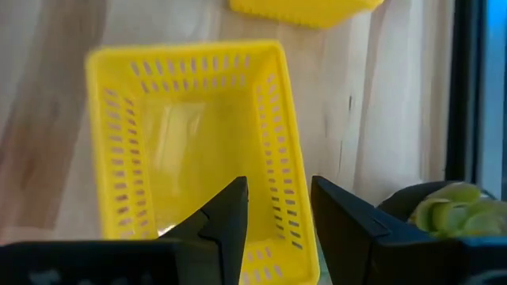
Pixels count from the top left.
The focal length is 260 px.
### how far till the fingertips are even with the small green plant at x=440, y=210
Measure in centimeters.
3.8 centimeters from the fingertips.

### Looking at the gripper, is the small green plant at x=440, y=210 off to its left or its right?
Going by the photo, right.

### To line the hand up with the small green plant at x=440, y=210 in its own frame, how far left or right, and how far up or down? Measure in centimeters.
Shift 10.4 centimeters to the right and 4.0 centimeters down.

